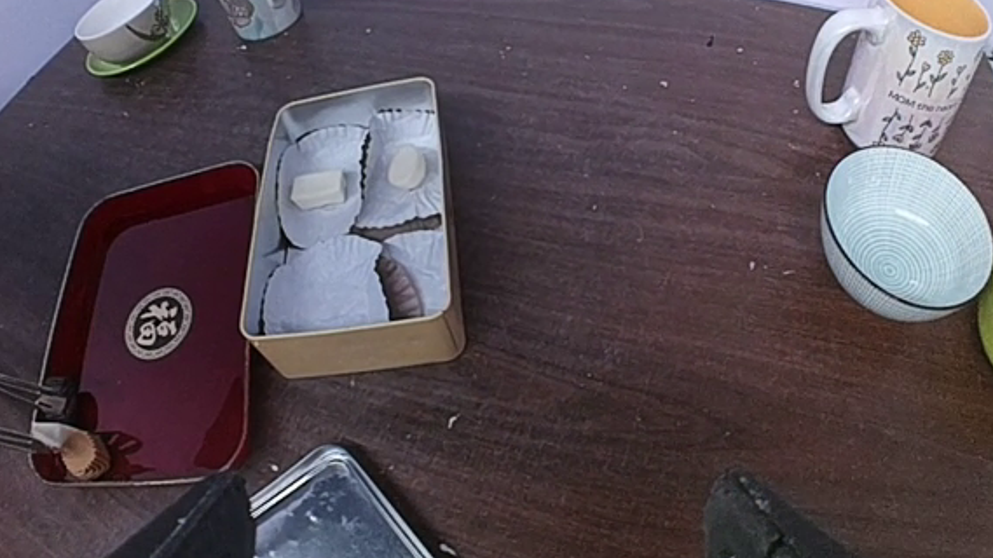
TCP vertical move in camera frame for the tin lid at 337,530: Down
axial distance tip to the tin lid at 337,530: 10.7 centimeters
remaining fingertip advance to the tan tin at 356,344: 17.5 centimeters
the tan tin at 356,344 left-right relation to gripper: Left
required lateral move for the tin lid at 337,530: Left
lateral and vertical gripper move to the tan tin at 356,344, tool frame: Left 5.8 centimeters and down 10.2 centimeters
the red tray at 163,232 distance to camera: 41.2 centimeters
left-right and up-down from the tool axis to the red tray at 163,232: Left 23.4 centimeters and down 10.6 centimeters
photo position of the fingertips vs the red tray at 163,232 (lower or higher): Lower
